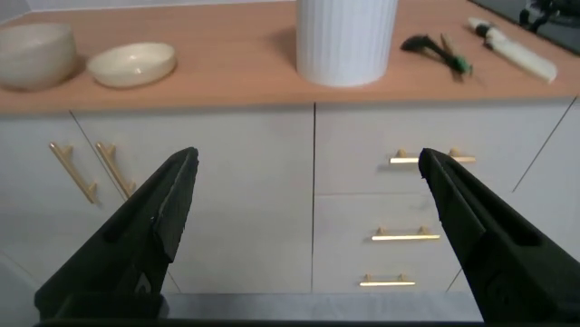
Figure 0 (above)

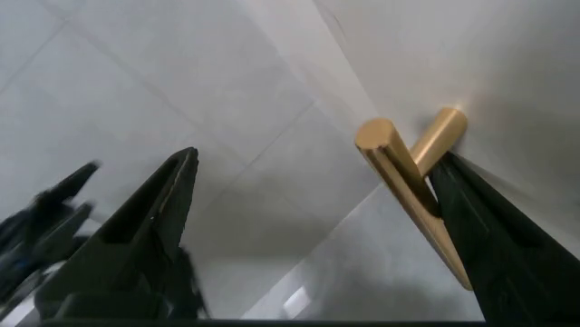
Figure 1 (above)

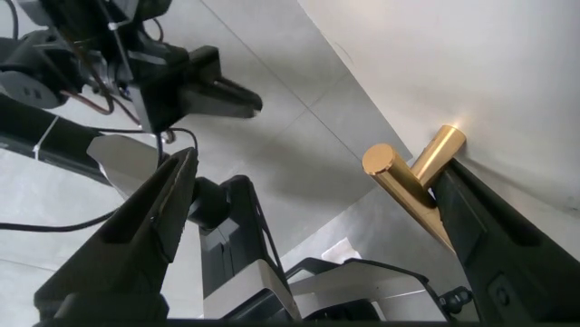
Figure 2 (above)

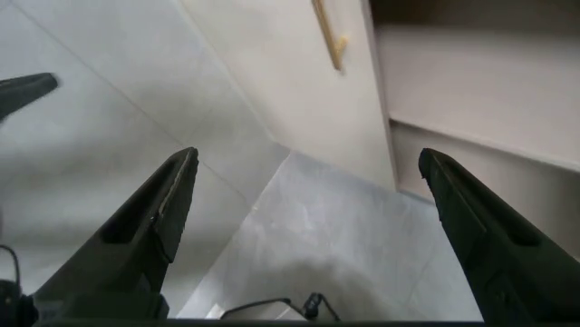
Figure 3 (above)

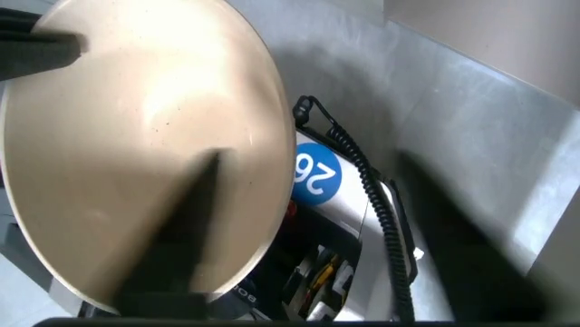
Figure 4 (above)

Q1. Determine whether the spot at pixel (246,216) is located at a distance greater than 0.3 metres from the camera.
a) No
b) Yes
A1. a

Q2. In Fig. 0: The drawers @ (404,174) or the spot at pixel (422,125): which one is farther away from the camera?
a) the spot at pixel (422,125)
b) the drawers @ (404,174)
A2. b

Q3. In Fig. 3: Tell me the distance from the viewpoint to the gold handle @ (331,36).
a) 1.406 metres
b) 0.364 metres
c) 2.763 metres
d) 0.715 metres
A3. b

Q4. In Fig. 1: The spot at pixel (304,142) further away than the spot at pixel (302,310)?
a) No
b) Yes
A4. a

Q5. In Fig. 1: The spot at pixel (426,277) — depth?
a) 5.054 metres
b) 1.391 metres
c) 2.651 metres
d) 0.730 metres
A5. d

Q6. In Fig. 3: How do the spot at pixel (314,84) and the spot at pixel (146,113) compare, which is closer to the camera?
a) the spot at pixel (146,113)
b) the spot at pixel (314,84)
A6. b

